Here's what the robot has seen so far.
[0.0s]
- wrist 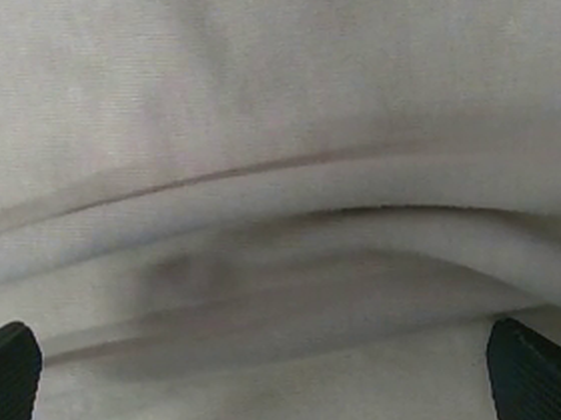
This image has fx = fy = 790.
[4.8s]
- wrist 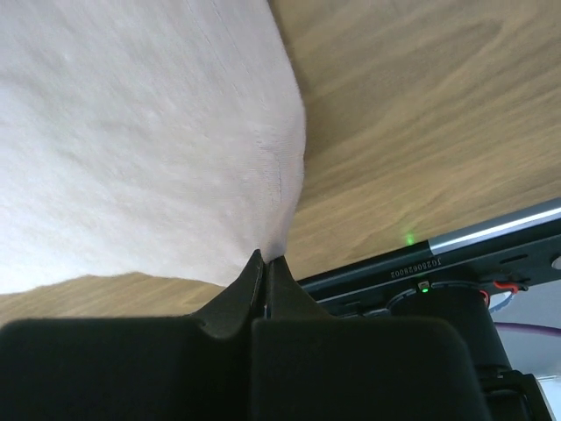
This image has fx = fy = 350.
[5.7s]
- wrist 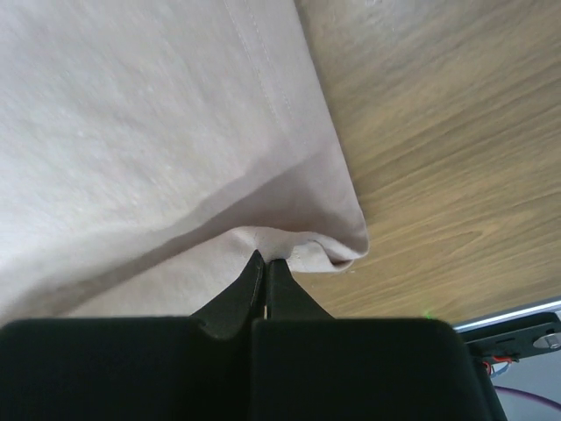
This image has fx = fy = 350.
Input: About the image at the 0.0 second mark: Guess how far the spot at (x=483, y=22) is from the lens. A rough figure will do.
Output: 14 cm
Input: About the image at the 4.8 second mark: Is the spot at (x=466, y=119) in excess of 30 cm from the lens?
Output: no
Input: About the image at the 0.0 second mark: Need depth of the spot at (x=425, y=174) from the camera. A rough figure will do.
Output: 15 cm
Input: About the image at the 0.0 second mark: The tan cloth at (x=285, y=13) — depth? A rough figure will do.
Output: 15 cm
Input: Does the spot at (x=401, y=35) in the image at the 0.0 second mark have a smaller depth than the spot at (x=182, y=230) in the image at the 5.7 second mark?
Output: yes
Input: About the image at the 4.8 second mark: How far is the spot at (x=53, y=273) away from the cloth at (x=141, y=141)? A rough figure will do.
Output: 14 cm
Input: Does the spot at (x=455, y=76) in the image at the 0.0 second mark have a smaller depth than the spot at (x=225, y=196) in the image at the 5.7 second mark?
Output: yes
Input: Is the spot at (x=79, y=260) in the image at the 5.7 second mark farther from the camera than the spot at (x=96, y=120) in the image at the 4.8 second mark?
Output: yes
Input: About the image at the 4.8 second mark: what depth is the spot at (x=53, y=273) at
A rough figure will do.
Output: 22 cm
